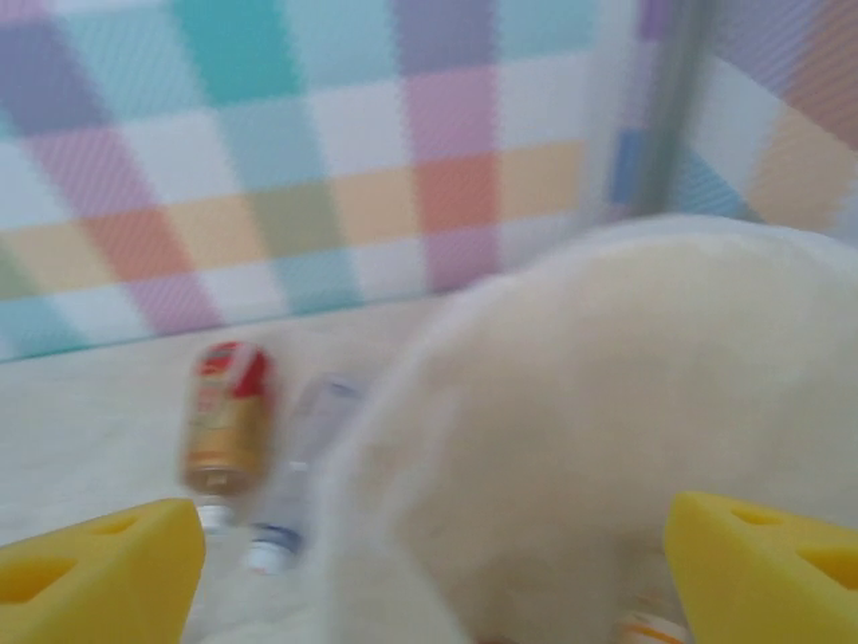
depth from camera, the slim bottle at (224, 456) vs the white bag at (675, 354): farther
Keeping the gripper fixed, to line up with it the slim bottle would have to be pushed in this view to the right.
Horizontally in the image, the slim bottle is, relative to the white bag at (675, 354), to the left.
